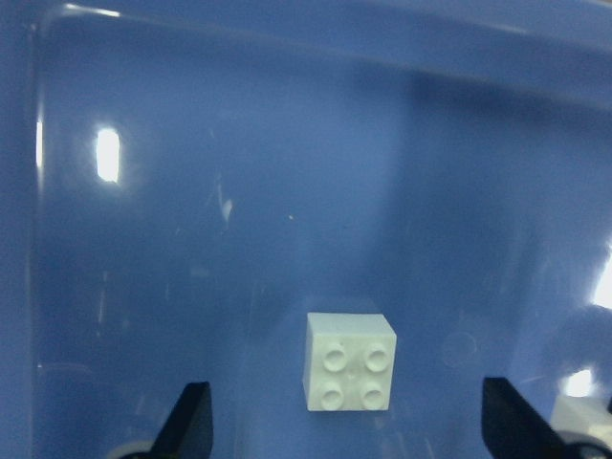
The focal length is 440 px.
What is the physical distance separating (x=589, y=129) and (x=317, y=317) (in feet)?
0.458

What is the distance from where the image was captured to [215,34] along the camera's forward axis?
0.159 meters

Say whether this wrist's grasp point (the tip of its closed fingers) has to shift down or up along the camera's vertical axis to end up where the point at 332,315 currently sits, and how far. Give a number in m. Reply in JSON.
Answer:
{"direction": "up", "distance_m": 0.021}

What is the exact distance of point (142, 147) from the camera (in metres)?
0.168

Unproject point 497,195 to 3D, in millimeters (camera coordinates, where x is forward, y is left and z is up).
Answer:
(189, -81, 15)

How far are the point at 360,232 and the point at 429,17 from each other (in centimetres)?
8.7

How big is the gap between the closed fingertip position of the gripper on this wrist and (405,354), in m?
0.051

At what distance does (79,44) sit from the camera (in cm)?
15.4

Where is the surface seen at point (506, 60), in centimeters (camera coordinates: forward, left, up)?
(17.6, -7.9, 6.8)

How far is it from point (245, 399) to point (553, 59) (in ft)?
0.629

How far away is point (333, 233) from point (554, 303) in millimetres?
110

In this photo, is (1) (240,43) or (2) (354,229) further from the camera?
(2) (354,229)

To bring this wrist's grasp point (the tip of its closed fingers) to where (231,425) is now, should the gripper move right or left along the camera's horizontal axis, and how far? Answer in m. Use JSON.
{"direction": "left", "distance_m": 0.047}

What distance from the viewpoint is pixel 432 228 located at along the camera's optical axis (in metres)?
0.189

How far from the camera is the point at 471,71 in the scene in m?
0.175

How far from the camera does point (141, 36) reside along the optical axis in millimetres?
156

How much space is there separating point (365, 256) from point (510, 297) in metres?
0.071

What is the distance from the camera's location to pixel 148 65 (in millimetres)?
160

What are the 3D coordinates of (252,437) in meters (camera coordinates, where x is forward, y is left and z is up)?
(0.200, 0.025, -0.093)

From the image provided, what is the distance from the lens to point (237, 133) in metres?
0.171

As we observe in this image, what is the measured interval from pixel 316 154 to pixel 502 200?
0.083 metres

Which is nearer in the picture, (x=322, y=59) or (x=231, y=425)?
(x=322, y=59)

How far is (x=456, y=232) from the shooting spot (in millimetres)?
191

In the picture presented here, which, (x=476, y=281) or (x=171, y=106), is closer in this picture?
(x=171, y=106)

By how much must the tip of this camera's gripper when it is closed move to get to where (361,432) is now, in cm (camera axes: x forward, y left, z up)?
(4.7, -1.3, -3.7)
